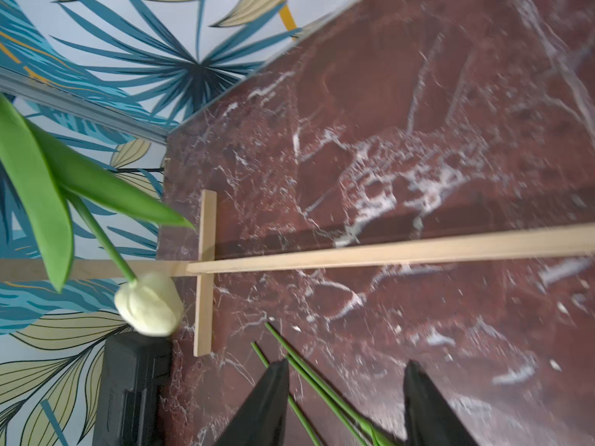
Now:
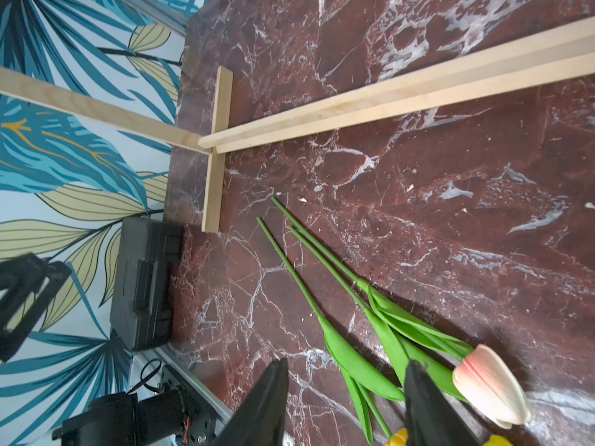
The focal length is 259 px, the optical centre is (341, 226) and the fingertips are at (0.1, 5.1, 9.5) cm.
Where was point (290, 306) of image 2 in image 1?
[293, 442]
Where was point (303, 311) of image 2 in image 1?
out of view
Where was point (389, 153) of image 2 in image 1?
[374, 292]
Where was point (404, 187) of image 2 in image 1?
[392, 328]
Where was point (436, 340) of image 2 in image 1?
out of view
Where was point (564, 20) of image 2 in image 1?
[502, 200]
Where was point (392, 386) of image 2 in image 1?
out of view
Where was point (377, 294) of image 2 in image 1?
[382, 440]
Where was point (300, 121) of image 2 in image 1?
[289, 265]
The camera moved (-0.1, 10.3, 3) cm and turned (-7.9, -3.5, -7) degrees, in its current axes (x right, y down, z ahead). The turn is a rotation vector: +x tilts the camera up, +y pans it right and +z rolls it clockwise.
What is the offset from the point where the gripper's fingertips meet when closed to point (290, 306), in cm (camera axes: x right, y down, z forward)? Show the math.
Same point in image 1: (293, 442)
Lens distortion: small, but non-square pixels can throw off triangulation
Depth by eye ~ 32.9 cm
Right of the camera ~ -6.5 cm
Down from the camera ~ 9.5 cm
From the fingertips = (right, down, depth) - fingertips = (-6.5, 9.5, 32.9) - (0.1, 5.1, 9.5) = (-6.6, 4.4, 23.4) cm
Between the fingers? no
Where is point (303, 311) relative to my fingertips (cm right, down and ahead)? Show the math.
Same point in image 1: out of view, so can't triangulate
Depth by eye ~ 31.4 cm
Right of the camera ~ -4.6 cm
Down from the camera ~ 9.7 cm
From the fingertips = (right, down, depth) - fingertips = (-4.6, 9.7, 31.4) - (0.1, 5.1, 9.5) = (-4.7, 4.6, 21.9) cm
Between the fingers? no
